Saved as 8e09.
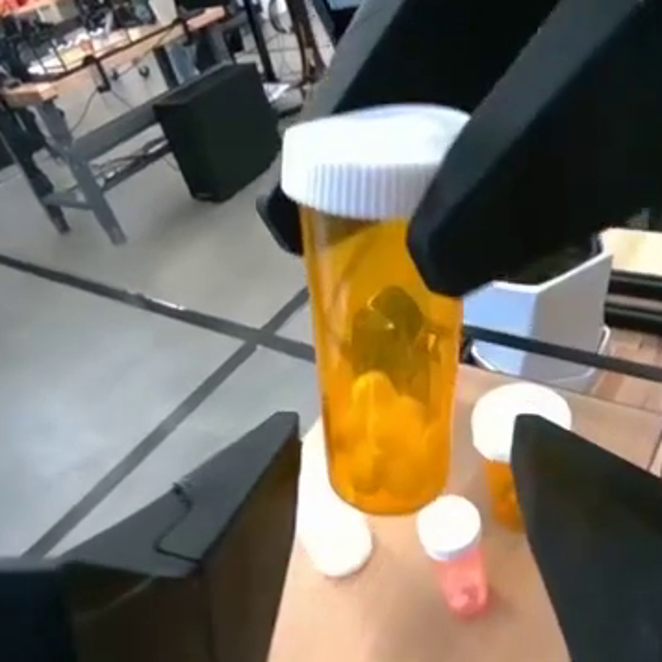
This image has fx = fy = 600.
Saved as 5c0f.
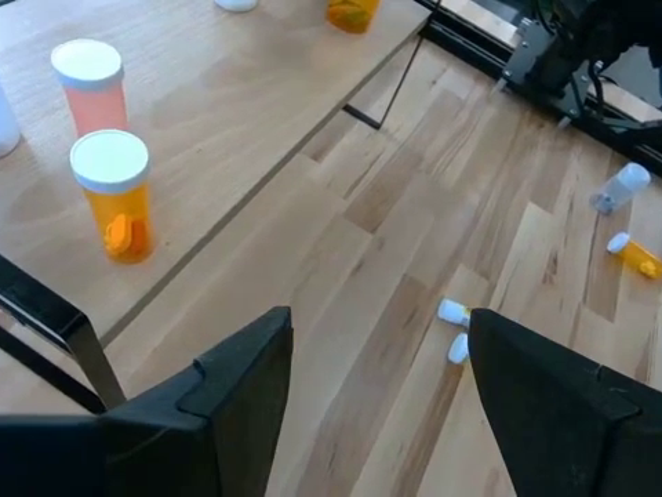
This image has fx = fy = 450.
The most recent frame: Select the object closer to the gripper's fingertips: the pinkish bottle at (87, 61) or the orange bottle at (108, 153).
orange bottle
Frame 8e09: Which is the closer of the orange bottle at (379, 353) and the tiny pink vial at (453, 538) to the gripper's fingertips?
orange bottle
